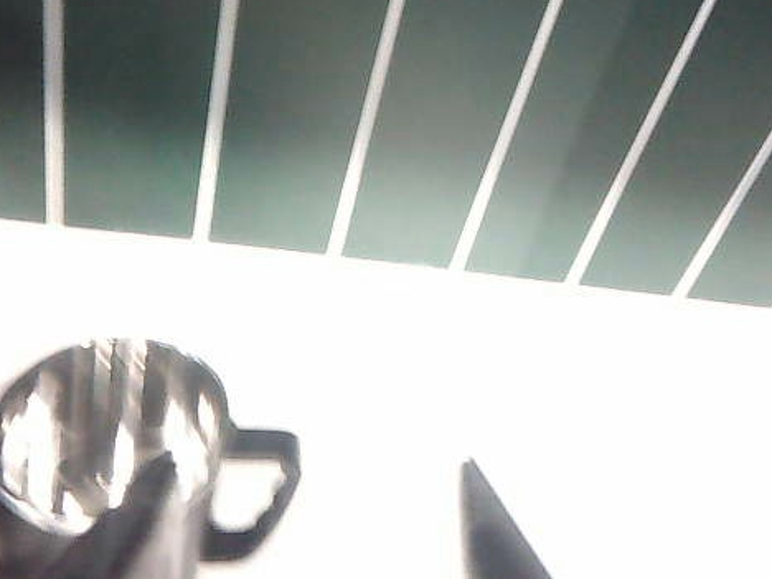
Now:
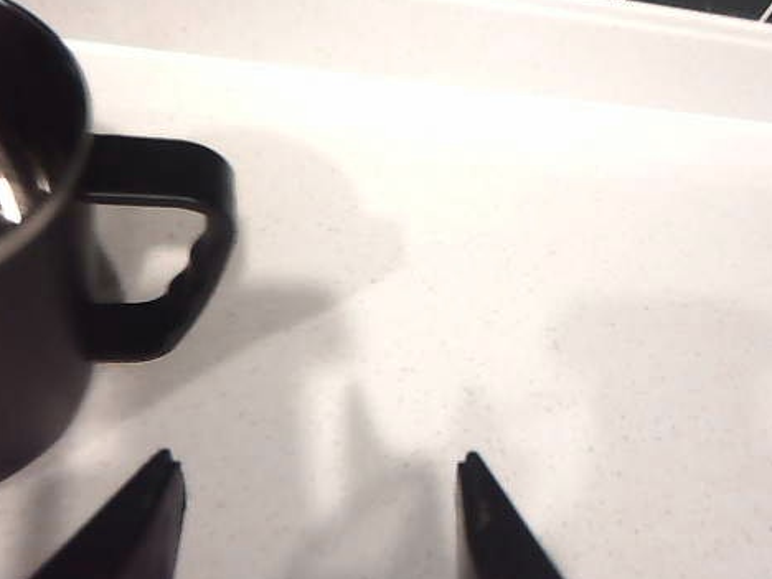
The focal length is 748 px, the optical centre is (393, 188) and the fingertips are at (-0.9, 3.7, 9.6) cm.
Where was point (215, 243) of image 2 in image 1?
[290, 483]
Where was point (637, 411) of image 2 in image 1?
out of view
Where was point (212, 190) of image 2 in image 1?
[288, 452]
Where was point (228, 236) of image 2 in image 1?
[296, 478]
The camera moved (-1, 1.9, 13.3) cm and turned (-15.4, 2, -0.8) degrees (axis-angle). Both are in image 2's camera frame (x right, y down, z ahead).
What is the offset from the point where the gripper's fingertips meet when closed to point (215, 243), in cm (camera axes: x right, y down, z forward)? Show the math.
Same point in image 1: (290, 483)
Lens distortion: small
With the camera's turn undone = (290, 483) rotated by (15.4, -2, 0.8) degrees = (268, 268)
Shift in x = 268 - 215 = 53 px
Pixels from centre = 268 - 393 = -125 px
Depth = (focal length * move right - pixels from centre * move ahead) / shift = (748 * (-1) - (-125) * 13.3) / 53 = (-748 - (-1662.5)) / 53 = 914.5 / 53 = 17.3 cm
Right of the camera = (x - centre x) * depth / focal length = (215 - 393) * 17.3 / 748 = -4.1 cm
Down from the camera = (y - centre y) * depth / focal length = (243 - 188) * 17.3 / 748 = 1.3 cm
From the fingertips = (right, down, depth) - fingertips = (-4.1, 1.3, 17.3) - (-0.9, 3.7, 9.6) = (-3.2, -2.4, 7.7) cm
Between the fingers? no
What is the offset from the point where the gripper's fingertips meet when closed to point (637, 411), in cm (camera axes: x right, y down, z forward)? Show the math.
Same point in image 1: out of view, so can't triangulate
Depth by eye: about 27.2 cm
Right of the camera = (x - centre x) * depth / focal length = (637 - 393) * 27.2 / 748 = 8.9 cm
Down from the camera = (y - centre y) * depth / focal length = (411 - 188) * 27.2 / 748 = 8.1 cm
From the fingertips = (right, down, depth) - fingertips = (8.9, 8.1, 27.2) - (-0.9, 3.7, 9.6) = (9.8, 4.4, 17.6) cm
Between the fingers? no
